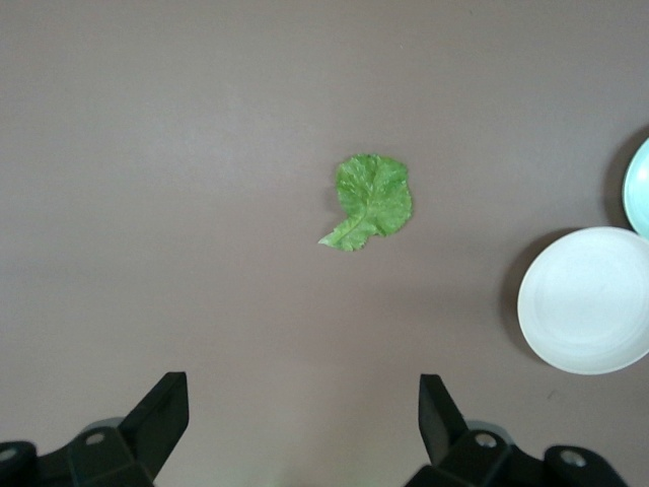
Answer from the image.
If I'm looking through this camera, how far away is the surface at column 29, row 118? In m, please.
=> 0.618 m
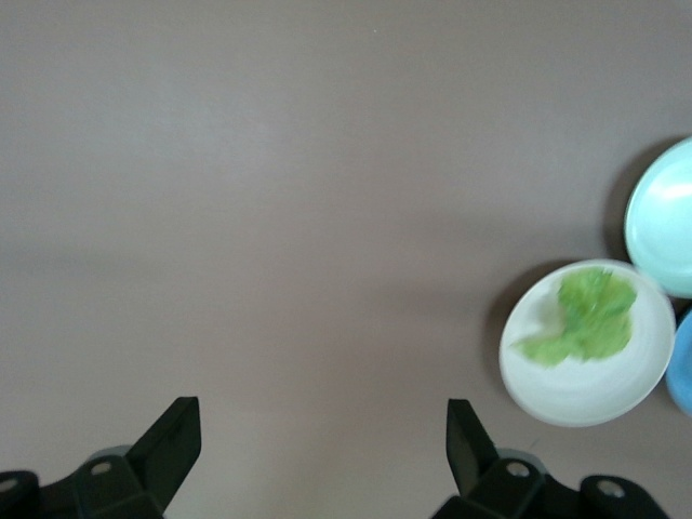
If I'm looking through this camera, how far away is the surface at column 327, row 400? In m, please.
=> 0.587 m
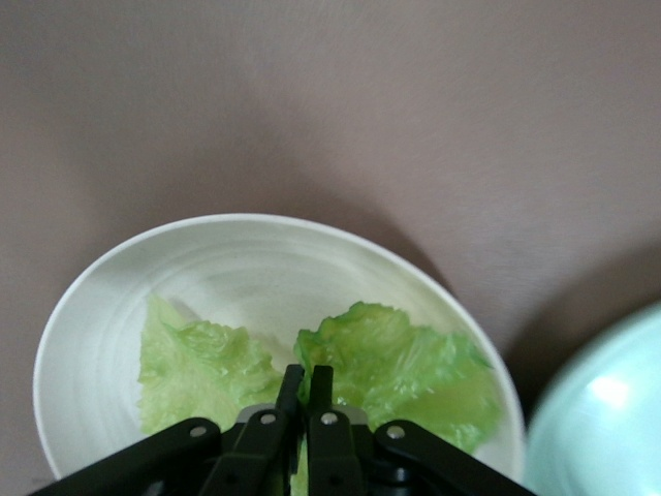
If I'm looking through this camera, how far away is the surface at column 127, row 106? In m, please.
=> 0.173 m
